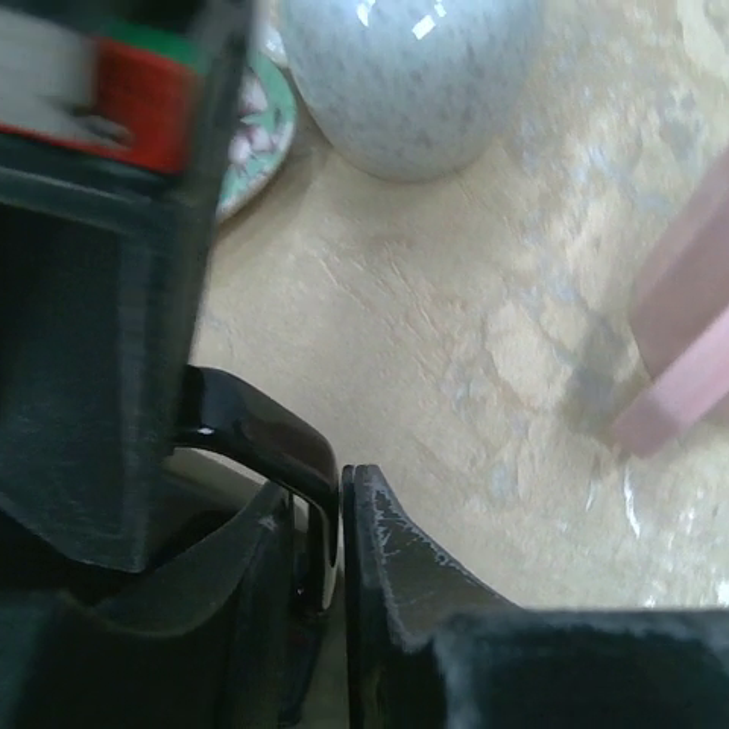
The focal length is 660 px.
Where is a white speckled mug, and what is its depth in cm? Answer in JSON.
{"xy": [410, 67], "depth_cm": 21.0}
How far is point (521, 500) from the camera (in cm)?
22.3
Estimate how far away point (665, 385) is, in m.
0.177
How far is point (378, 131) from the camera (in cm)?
23.6
